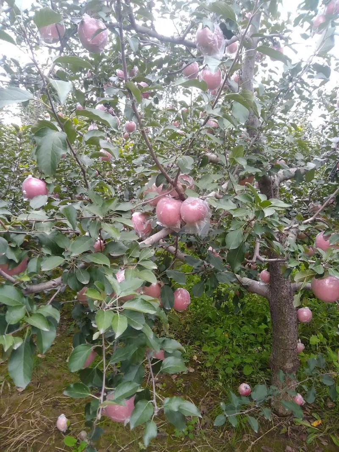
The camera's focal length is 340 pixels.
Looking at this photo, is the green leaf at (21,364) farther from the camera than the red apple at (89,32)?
nope
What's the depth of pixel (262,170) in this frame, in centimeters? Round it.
109 cm
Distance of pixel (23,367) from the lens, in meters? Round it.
0.53 m
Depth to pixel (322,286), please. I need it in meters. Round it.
0.84 m
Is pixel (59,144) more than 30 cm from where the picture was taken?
yep
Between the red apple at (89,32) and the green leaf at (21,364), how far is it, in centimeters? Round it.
73 cm
